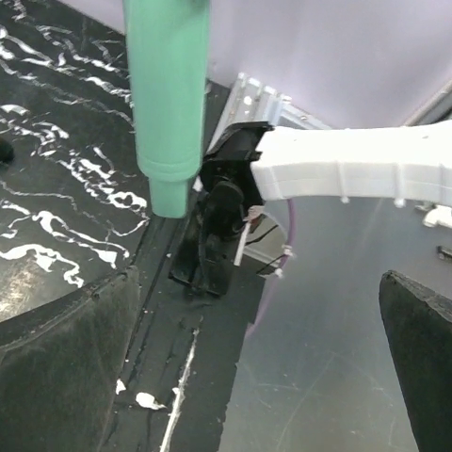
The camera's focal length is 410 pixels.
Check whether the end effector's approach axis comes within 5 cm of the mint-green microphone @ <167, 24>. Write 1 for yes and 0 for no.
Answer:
0
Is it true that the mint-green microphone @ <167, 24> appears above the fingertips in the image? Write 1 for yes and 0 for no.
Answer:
1
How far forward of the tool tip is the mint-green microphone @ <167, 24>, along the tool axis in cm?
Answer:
7.3 cm
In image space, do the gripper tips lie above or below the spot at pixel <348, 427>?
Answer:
above
